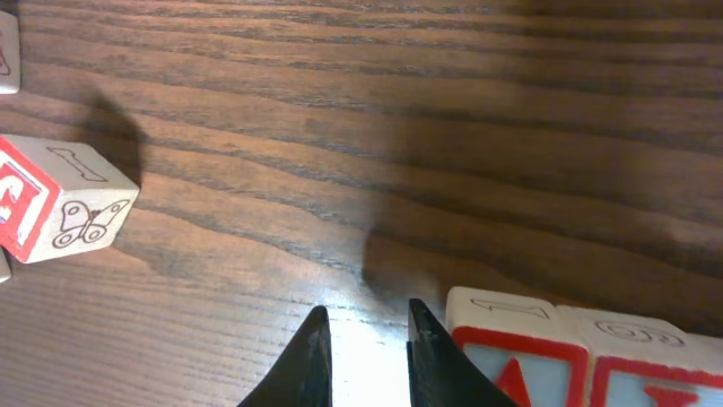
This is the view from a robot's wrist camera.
Input: Is the red-framed neighbour cube seen at x=654, y=367 at less than 0.04 m from the camera?
Output: No.
Input: How distant is the surface at x=149, y=372 from the red-framed neighbour cube seen at x=654, y=367?
Output: The distance is about 0.159 m.
Input: distance camera the butterfly cube seen at x=62, y=204
Output: Close to 0.109 m.
